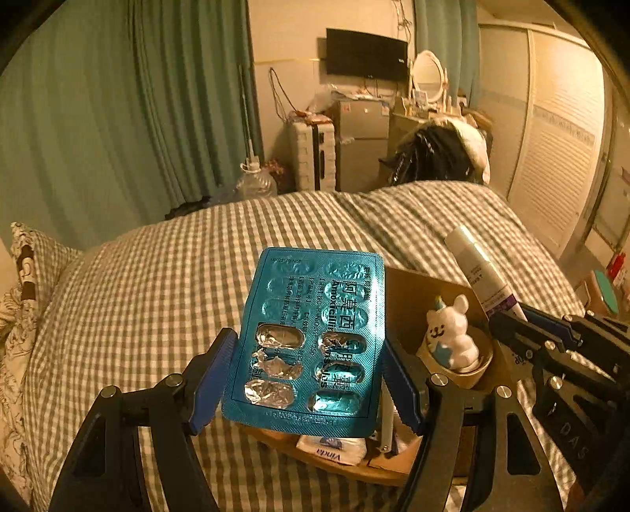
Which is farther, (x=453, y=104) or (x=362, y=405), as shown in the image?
(x=453, y=104)

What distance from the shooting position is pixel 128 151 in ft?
3.774

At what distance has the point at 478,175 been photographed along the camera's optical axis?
0.900m

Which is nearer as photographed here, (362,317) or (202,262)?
(362,317)

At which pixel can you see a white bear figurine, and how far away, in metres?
(453, 335), 0.180 metres

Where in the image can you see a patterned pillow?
(24, 276)

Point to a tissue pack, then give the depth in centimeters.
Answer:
(335, 453), 13.6 centimeters

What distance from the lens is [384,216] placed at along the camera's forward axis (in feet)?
1.475

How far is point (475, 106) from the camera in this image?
1611mm

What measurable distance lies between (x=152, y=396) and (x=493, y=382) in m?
0.261

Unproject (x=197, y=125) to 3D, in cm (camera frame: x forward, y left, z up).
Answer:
(156.7, 86.7, 116.1)

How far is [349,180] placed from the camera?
1721 millimetres

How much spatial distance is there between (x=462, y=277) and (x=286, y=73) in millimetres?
1921

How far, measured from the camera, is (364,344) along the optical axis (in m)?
0.099

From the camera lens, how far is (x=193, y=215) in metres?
0.499

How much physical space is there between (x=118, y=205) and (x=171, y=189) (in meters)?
0.844

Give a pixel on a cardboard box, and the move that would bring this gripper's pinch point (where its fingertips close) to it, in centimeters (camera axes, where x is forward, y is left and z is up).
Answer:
(410, 292), offset (10.3, -10.8, 1.2)

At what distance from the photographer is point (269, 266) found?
12.5 cm

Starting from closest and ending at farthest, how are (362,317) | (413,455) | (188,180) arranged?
(362,317) < (413,455) < (188,180)

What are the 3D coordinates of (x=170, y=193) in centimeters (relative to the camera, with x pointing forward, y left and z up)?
(183.3, 119.3, 67.0)

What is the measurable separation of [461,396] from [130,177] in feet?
5.775
